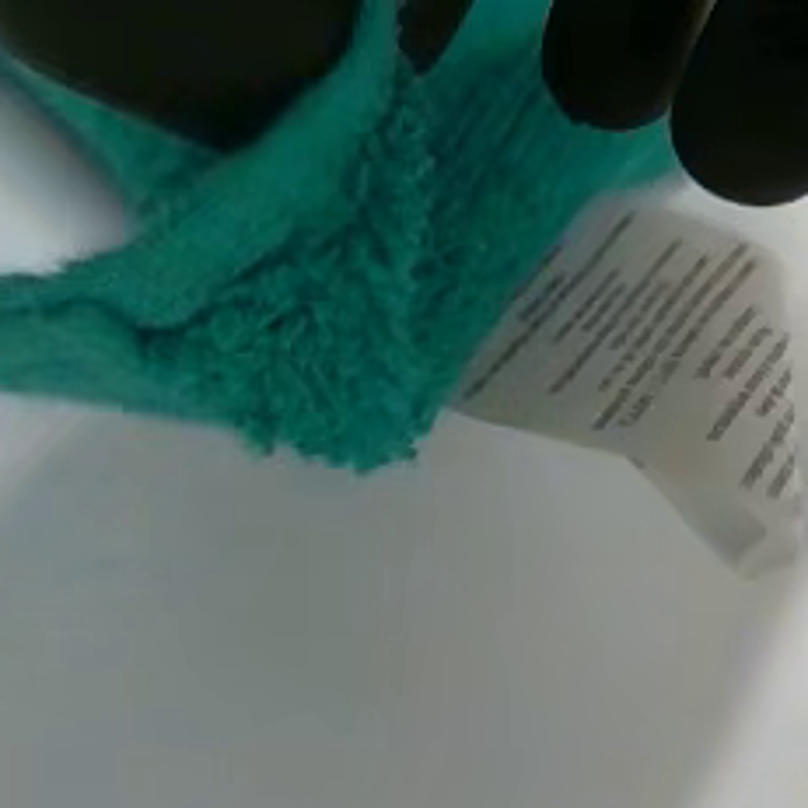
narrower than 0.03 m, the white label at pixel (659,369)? no
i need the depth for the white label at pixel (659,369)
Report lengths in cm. It's 19.2 cm away.
